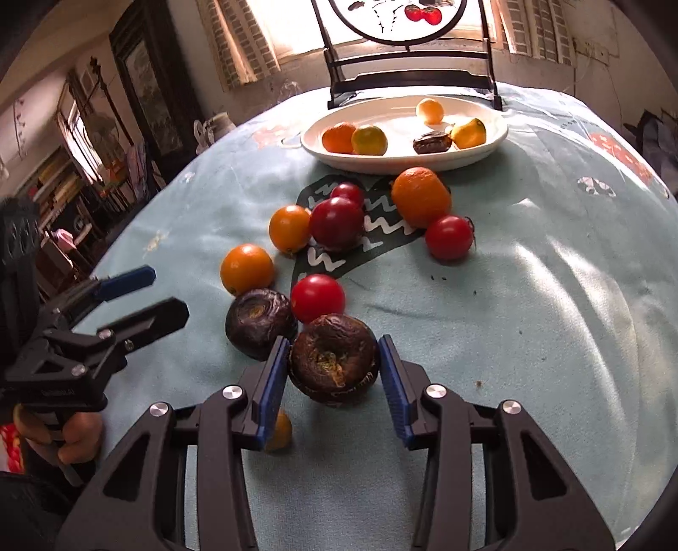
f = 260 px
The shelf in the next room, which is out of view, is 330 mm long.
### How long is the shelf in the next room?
330 mm

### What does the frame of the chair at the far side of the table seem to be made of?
Dark metal

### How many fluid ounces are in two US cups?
16 fluid ounces

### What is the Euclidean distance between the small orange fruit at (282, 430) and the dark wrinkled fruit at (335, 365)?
4.3 centimeters

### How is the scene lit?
Bright daylight comes in from the window behind the table, leaving the rest of the room dimmer.

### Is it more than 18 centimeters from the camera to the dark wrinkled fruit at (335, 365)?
No

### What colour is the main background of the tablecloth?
Pale blue-green

